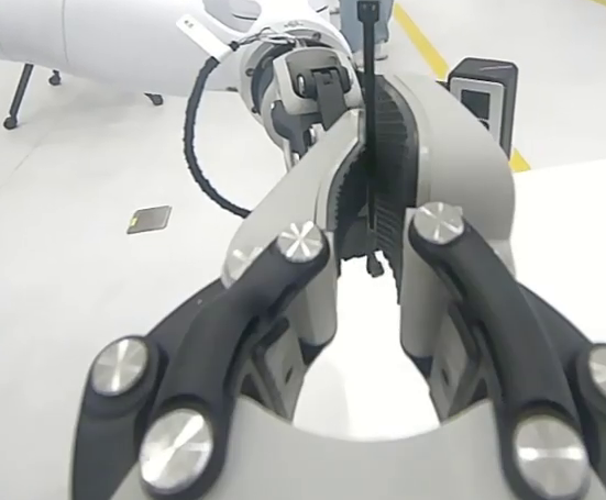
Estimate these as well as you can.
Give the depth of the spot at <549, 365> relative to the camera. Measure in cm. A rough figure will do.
7
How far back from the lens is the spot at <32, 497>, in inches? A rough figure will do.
47
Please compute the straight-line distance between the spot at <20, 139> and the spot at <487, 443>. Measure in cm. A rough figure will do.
264
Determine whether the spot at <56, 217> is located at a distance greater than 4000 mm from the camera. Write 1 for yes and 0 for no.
0
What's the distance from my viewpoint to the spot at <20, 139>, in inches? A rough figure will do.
91
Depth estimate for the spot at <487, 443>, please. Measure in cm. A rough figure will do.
7
